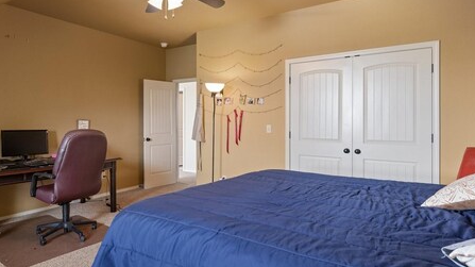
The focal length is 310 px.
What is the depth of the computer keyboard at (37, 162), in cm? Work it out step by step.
Edges: (24, 163), (54, 160)
Real span ~ 34.3 cm
Span in pixels = sqrt((54 - 24)**2 + (163 - 160)**2) = 30 px
Distance = focal length * real span / span in pixels = 310 * 34.3 / 30 = 354.4 cm
